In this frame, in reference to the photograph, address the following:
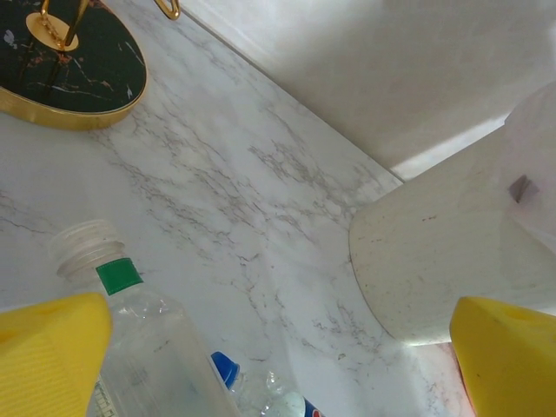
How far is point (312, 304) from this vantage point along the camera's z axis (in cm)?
37.5

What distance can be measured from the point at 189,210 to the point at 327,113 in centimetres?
37.6

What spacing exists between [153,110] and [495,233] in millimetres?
360

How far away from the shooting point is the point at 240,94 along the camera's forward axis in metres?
0.452

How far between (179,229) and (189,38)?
0.266 m

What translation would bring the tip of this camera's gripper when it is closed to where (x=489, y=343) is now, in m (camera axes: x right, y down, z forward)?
(0.050, 0.003, -0.015)

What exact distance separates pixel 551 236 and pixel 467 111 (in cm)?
38.5

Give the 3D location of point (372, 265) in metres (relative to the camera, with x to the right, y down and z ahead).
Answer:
(0.124, 0.076, 0.442)

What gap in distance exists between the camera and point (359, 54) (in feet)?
1.669

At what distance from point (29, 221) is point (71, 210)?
0.027 meters

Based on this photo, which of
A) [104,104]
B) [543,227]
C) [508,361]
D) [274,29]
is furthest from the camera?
[274,29]

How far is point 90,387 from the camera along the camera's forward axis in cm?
8.8

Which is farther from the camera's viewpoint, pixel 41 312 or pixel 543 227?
pixel 543 227

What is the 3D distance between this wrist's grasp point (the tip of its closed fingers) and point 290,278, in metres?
0.277

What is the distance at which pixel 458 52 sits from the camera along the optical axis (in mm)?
509

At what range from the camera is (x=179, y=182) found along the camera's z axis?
1.040 feet

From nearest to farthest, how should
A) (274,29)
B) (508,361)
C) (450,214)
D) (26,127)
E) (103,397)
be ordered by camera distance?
(508,361), (103,397), (26,127), (450,214), (274,29)

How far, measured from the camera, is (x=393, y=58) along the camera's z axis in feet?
1.692

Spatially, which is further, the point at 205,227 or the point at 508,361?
the point at 205,227

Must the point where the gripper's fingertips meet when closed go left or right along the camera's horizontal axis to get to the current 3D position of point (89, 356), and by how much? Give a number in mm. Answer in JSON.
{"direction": "left", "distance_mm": 49}

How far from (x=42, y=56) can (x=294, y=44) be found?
1.116ft

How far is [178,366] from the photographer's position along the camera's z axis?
18.5 cm

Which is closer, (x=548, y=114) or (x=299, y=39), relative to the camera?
(x=548, y=114)

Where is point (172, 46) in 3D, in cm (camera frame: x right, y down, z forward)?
(-12.2, -18.8, 39.4)

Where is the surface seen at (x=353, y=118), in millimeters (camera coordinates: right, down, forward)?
(139, -161, 618)

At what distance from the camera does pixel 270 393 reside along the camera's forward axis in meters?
0.283

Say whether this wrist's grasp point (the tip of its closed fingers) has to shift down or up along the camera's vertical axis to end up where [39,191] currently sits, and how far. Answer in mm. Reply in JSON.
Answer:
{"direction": "up", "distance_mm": 40}
